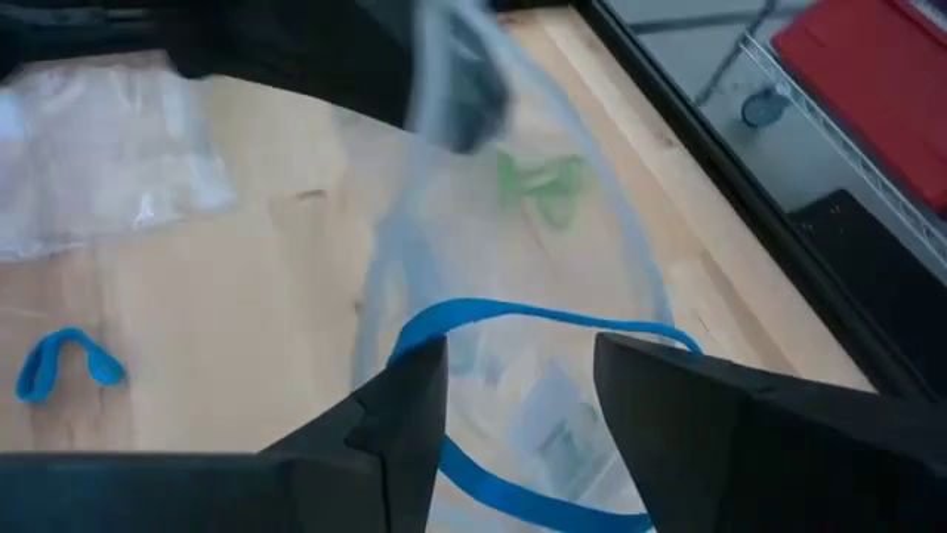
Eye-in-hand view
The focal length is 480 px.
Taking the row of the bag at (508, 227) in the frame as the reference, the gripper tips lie below it.
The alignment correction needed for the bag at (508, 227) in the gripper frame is 0.01 m right and 0.04 m down.
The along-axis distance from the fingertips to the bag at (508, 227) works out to 0.25 m.
